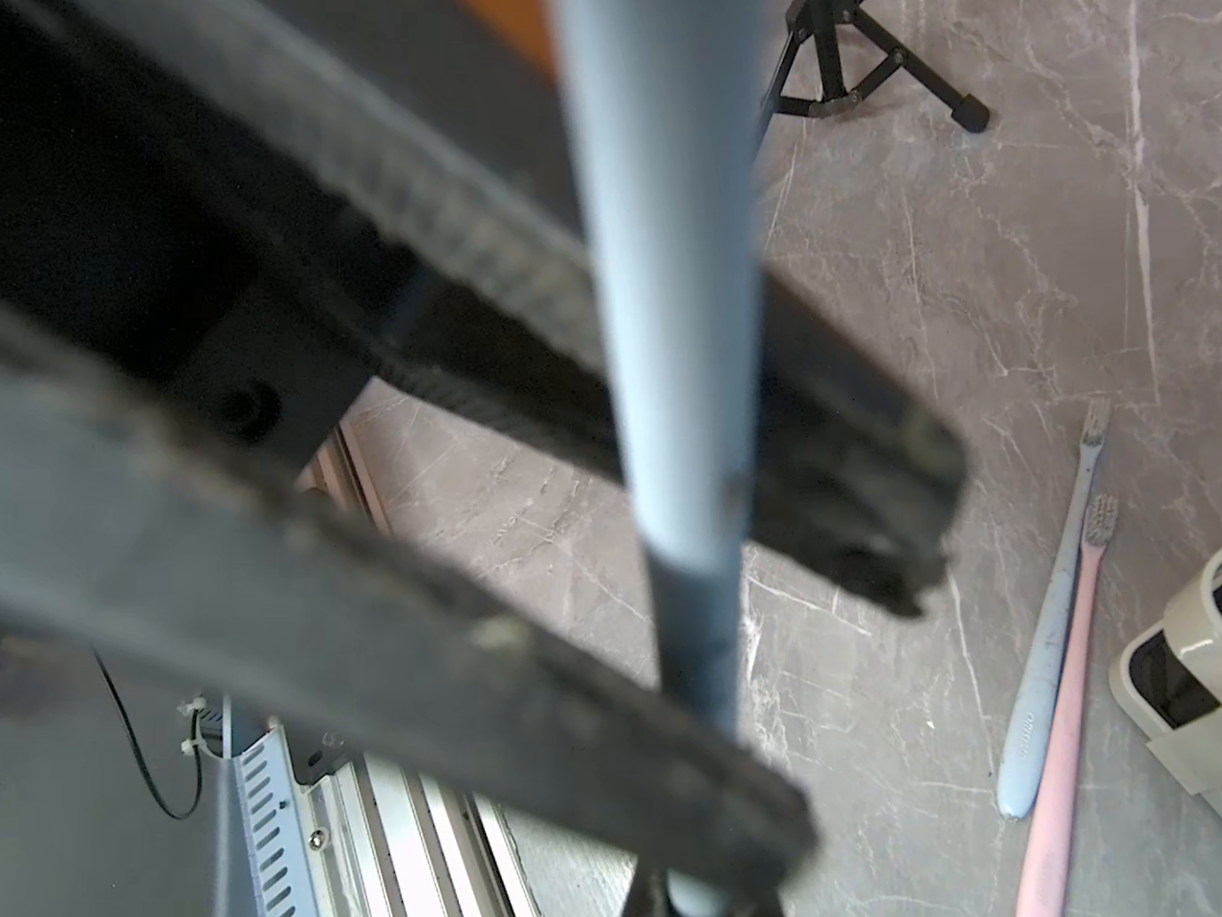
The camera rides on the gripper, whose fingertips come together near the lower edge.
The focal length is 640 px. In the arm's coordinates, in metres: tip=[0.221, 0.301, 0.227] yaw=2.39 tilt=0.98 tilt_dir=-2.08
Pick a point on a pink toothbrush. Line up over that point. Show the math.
Pink toothbrush: pixel (1051, 829)
Spot straight below the gripper: (869, 874)
Gap right in the picture ≈ 0.073 m
Gap up in the picture ≈ 0.015 m
Picture right, in the arm's axes = (cos(yaw), sin(yaw)) = (cos(2.39), sin(2.39)) = (-0.731, 0.683)
Picture up, in the arm's axes = (-sin(yaw), cos(yaw)) = (-0.683, -0.731)
Move = gap right × picture right + gap up × picture up = 0.073 × (-0.731, 0.683) + 0.015 × (-0.683, -0.731) = (-0.064, 0.039) m
Target = tip + move = (0.221, 0.301) + (-0.064, 0.039) = (0.157, 0.340) m
Length of the move = √((-0.064)² + 0.039²) = 0.075 m
Lined up before the move (within 0.02 m)? 0.075 ≥ 0.02, so no
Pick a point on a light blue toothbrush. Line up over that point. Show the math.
Light blue toothbrush: pixel (1025, 742)
Spot straight below the gripper: (869, 874)
Gap right in the picture ≈ 0.070 m
Gap up in the picture ≈ 0.046 m
Picture right, in the arm's axes = (cos(yaw), sin(yaw)) = (cos(2.39), sin(2.39)) = (-0.731, 0.683)
Picture up, in the arm's axes = (-sin(yaw), cos(yaw)) = (-0.683, -0.731)
Move = gap right × picture right + gap up × picture up = 0.070 × (-0.731, 0.683) + 0.046 × (-0.683, -0.731) = (-0.083, 0.014) m
Target = tip + move = (0.221, 0.301) + (-0.083, 0.014) = (0.138, 0.315) m
Length of the move = √((-0.083)² + 0.014²) = 0.084 m
Lined up before the move (within 0.02 m)? 0.084 ≥ 0.02, so no
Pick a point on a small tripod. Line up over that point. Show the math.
Small tripod: pixel (828, 9)
Spot straight below the gripper: (869, 874)
Gap right in the picture ≈ 0.031 m (as if seen from straight overhead; perspective puts the point's pixel left of the landing spot)
Gap up in the picture ≈ 0.429 m
Picture right, in the arm's axes = (cos(yaw), sin(yaw)) = (cos(2.39), sin(2.39)) = (-0.731, 0.683)
Picture up, in the arm's axes = (-sin(yaw), cos(yaw)) = (-0.683, -0.731)
Move = gap right × picture right + gap up × picture up = 0.031 × (-0.731, 0.683) + 0.429 × (-0.683, -0.731) = (-0.316, -0.292) m
Target = tip + move = (0.221, 0.301) + (-0.316, -0.292) = (-0.095, 0.009) m
Length of the move = √((-0.316)² + (-0.292)²) = 0.430 m
Lined up before the move (within 0.02 m)? 0.430 ≥ 0.02, so no
